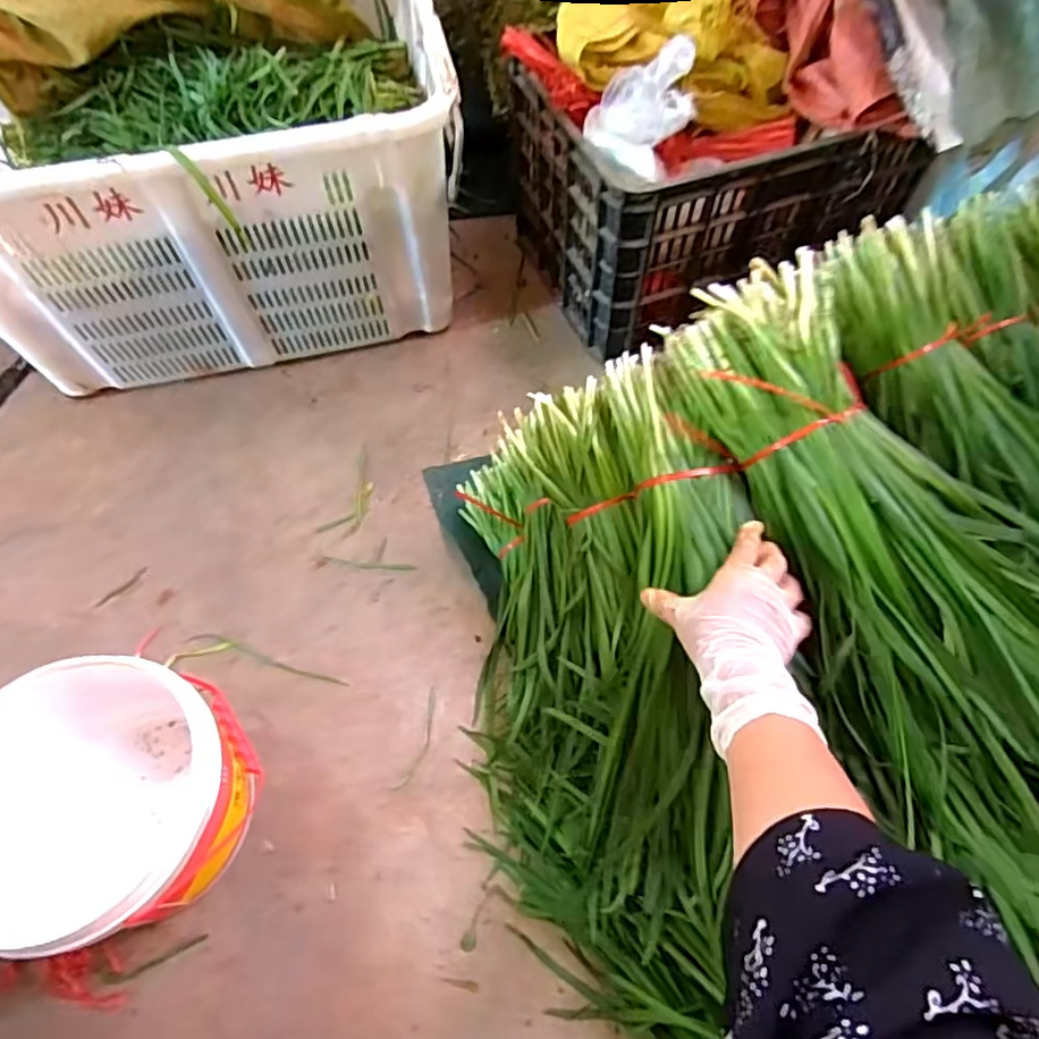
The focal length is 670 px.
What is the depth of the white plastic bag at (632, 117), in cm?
76.7
